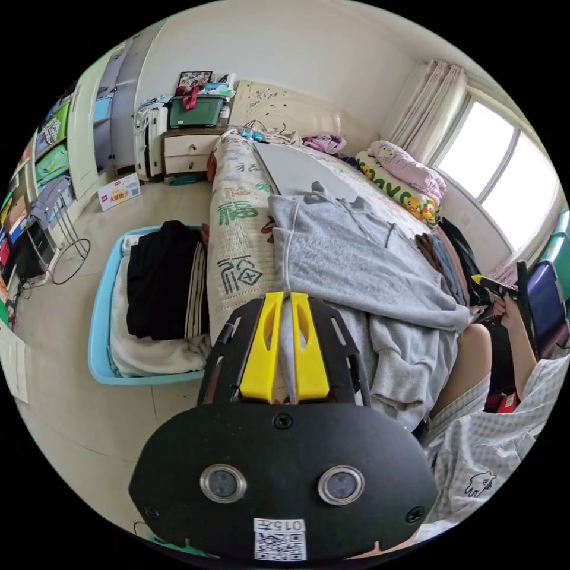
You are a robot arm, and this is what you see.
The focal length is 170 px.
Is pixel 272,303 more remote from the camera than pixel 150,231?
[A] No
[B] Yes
A
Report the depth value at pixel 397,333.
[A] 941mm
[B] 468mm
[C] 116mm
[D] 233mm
D
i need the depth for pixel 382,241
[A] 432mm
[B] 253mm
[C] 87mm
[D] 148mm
A
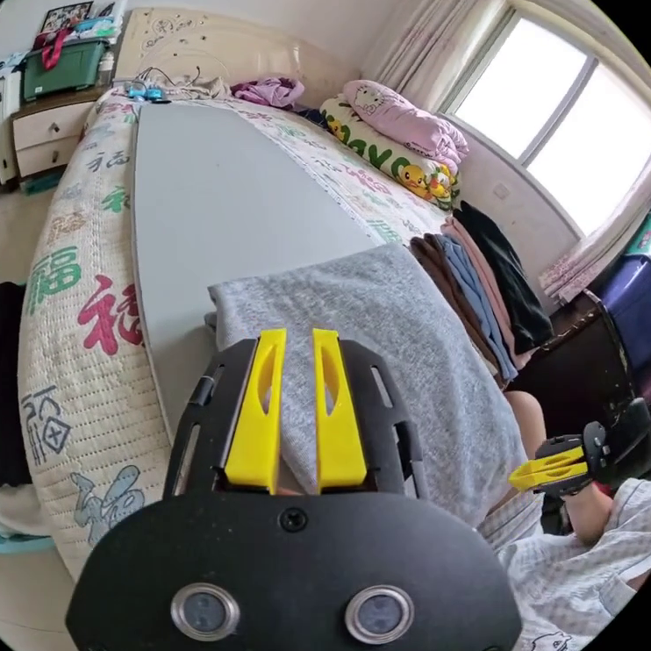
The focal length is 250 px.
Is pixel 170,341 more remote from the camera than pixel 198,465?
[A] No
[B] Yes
B
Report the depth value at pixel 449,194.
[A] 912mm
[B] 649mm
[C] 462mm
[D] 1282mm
D
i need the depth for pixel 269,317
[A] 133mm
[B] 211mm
B
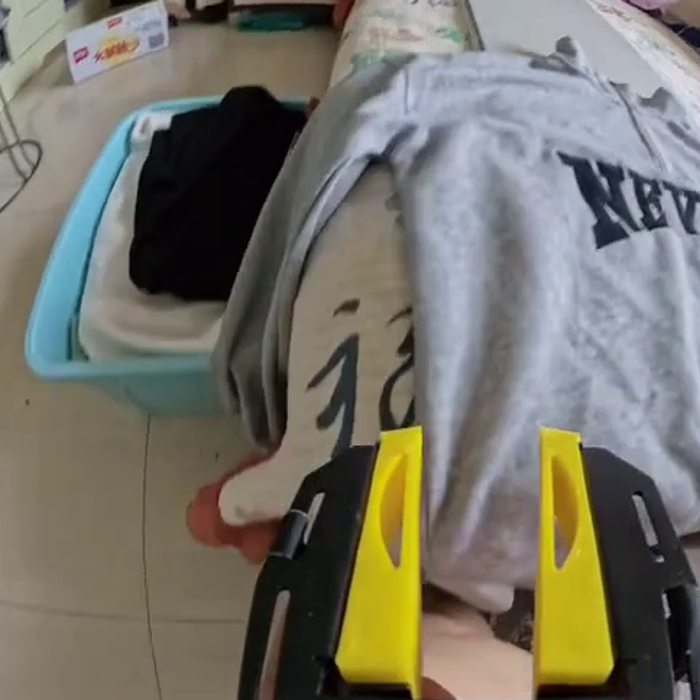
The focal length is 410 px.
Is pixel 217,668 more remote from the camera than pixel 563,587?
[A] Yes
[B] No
A
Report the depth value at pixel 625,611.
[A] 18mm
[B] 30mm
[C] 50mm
C
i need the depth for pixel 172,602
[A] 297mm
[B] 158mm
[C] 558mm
C
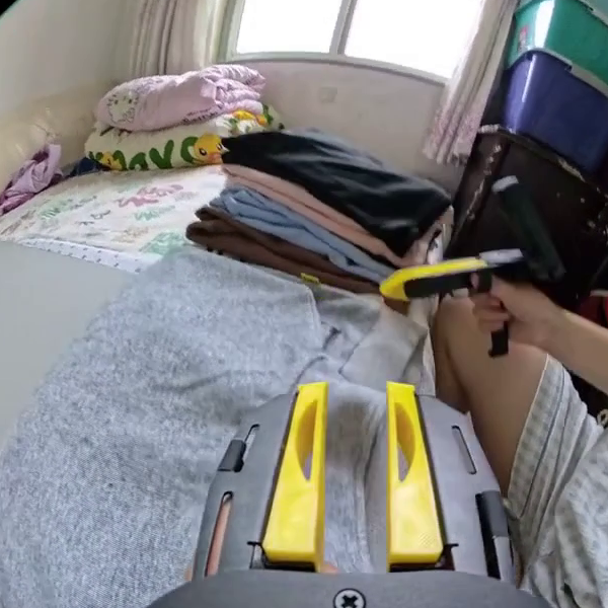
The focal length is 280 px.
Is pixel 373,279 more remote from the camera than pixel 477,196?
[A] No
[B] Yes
A
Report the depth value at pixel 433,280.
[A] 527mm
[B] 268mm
B
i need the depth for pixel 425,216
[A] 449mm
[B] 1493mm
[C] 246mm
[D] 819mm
A
